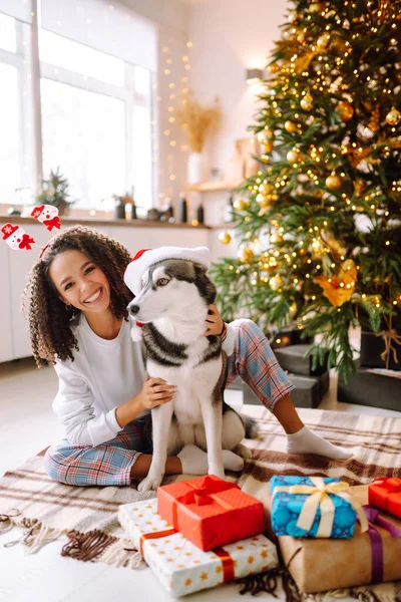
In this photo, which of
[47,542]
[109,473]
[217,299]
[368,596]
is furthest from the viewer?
[217,299]

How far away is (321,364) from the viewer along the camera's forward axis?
2396 mm

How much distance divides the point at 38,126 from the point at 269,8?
2.52 metres

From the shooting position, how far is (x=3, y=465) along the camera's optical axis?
1788mm

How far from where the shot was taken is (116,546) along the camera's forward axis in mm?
1254

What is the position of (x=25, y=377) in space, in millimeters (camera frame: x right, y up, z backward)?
(-1034, -453, -3047)

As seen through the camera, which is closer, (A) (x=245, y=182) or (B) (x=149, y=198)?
(A) (x=245, y=182)

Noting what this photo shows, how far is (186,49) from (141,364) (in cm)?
461

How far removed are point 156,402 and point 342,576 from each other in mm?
641

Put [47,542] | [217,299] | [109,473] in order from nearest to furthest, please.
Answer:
1. [47,542]
2. [109,473]
3. [217,299]

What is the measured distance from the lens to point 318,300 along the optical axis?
8.21 ft

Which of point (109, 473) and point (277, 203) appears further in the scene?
point (277, 203)

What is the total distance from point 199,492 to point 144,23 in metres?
4.73

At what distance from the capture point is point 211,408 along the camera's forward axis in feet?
4.76

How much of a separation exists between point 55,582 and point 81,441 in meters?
0.53

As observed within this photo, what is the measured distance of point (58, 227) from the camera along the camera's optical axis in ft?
5.49

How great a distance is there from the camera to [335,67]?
249cm

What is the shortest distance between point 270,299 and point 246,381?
0.92 metres

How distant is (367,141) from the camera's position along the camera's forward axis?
8.29 ft

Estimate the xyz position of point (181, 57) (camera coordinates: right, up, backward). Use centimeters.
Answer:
(-19, 251, -532)

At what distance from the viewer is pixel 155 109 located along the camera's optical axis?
5082mm

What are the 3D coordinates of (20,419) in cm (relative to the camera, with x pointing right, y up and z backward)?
(-79, -52, -225)

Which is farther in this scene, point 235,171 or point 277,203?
point 235,171
